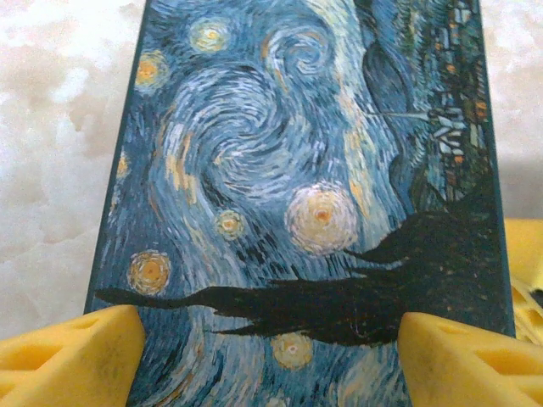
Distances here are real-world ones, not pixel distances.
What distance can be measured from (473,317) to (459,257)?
0.017 meters

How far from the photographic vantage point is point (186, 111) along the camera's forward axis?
11.0 cm

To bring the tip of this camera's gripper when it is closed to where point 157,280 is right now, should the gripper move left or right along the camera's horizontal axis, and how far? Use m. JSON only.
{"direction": "left", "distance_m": 0.032}

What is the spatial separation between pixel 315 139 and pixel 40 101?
0.556 feet

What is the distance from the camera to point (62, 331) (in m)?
0.076

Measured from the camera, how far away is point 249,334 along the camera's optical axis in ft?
0.309

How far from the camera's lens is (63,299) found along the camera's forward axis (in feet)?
0.533

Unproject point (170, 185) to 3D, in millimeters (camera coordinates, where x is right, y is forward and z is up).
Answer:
(-30, 104, 7)

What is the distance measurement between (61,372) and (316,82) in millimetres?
105

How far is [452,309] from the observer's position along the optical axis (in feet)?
0.313

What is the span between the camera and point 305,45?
0.117 metres

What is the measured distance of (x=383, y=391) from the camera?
91 mm

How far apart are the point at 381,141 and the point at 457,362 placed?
0.067 meters

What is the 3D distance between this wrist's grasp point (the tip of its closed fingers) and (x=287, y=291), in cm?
1.2

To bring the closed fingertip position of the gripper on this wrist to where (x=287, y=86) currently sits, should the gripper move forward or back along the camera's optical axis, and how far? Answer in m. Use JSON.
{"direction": "forward", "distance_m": 0.019}

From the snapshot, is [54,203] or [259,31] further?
[54,203]

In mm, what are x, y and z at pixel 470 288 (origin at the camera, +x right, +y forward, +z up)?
(60, 97, -24)

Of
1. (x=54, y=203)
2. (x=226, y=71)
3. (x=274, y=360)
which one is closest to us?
(x=274, y=360)

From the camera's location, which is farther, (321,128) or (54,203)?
(54,203)

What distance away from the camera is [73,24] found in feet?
0.664

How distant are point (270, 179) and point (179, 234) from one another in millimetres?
33

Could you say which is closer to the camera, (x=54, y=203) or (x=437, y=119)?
(x=437, y=119)

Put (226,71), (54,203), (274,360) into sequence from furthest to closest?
(54,203), (226,71), (274,360)

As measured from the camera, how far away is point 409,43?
4.59 inches

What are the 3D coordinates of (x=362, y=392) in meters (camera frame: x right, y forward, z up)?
(0.027, 0.091, -0.051)

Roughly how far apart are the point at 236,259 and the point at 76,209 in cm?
11.9

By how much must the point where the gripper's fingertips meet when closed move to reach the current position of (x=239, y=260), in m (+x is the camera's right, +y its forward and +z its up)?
(-0.009, 0.005, 0.018)
